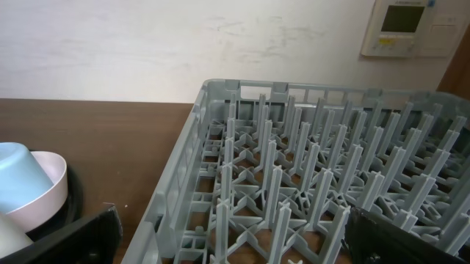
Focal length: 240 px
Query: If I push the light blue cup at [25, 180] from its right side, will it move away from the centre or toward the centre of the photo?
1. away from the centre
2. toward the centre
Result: 1
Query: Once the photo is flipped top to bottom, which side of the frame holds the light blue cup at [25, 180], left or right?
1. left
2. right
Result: 1
